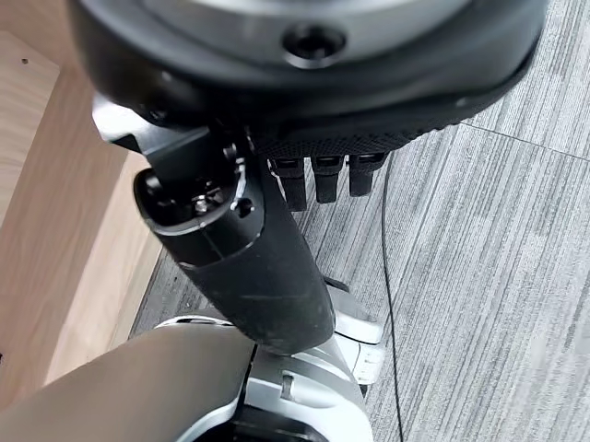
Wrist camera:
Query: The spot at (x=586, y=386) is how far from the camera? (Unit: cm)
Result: 51.5
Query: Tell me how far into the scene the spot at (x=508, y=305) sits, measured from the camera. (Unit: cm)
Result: 54.2
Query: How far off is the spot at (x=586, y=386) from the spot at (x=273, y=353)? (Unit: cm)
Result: 71.9
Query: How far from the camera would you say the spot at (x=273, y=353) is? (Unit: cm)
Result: 13.5
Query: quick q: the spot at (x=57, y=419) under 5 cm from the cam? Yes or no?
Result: no
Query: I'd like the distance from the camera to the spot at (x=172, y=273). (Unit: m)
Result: 0.644
